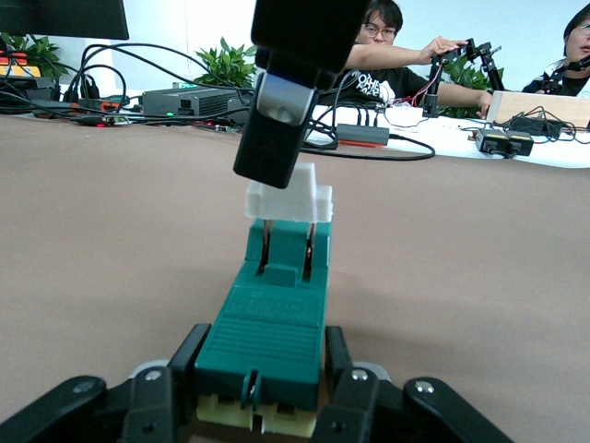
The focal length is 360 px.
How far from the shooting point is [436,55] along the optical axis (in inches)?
47.32

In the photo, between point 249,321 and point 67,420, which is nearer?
point 67,420

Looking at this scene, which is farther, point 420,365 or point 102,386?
point 420,365

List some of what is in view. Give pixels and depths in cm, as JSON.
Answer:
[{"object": "switch", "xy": [272, 315], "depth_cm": 14.6}]

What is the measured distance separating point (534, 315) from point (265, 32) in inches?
8.26

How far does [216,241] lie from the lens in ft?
0.875

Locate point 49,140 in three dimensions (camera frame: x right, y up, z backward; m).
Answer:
(-0.356, 0.121, -0.507)

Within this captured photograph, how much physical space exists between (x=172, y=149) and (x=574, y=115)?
1.121 m

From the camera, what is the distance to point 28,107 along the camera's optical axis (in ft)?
2.286

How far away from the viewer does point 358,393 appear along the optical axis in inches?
4.19

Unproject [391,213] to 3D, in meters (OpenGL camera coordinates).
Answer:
(0.089, 0.011, -0.340)

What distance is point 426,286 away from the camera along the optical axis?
0.753ft

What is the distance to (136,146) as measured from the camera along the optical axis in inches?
20.12

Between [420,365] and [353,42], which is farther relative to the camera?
[420,365]

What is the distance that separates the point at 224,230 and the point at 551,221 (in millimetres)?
315

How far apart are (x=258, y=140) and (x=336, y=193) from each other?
0.248 metres

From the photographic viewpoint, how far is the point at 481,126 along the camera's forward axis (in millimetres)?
1002

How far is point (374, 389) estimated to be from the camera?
10.9 centimetres
